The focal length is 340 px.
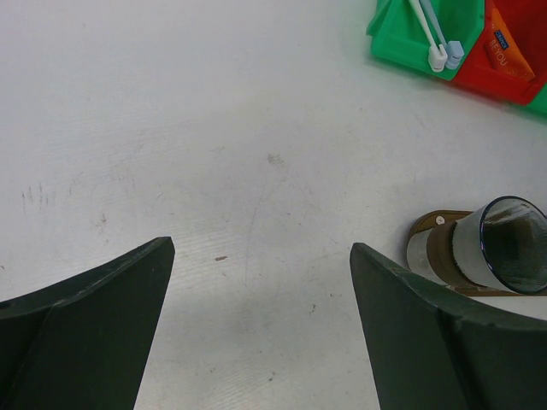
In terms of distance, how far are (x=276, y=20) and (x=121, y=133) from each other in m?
0.251

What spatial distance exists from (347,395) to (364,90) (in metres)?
0.369

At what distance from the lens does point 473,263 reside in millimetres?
277

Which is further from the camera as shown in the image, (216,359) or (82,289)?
(216,359)

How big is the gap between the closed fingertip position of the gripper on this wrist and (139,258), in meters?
0.053

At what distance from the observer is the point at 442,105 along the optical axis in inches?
18.44

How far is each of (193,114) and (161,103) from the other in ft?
0.121

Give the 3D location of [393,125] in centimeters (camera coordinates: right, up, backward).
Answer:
(16.1, 10.9, -44.2)

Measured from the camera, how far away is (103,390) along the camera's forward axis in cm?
9.1

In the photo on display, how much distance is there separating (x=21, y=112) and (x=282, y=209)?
0.960 ft

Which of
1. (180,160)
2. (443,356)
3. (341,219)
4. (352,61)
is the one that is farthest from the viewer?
(352,61)

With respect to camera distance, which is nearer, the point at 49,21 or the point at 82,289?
the point at 82,289

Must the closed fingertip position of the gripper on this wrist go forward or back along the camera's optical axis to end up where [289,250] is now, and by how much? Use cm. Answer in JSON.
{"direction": "forward", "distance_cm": 22.4}

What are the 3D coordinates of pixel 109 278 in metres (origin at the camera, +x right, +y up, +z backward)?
(-0.047, -0.020, -0.096)

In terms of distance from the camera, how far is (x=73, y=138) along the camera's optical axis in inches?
13.78

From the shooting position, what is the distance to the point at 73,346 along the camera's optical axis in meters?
0.077

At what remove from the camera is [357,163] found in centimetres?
41.7

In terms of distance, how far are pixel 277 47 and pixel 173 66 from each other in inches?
5.29

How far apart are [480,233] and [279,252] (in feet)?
0.631

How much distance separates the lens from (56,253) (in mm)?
322

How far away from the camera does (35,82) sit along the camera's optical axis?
0.355 meters

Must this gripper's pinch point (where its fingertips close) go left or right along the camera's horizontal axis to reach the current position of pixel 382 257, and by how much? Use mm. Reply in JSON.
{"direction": "right", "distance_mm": 45}

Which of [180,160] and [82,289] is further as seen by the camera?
[180,160]

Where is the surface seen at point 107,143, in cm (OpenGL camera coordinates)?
(-17.6, 7.0, -35.7)

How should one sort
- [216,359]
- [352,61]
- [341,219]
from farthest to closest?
[352,61] > [341,219] > [216,359]

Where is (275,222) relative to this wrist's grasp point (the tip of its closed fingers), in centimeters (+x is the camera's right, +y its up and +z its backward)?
(0.9, 0.2, -22.8)

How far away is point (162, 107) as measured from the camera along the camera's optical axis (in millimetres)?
379
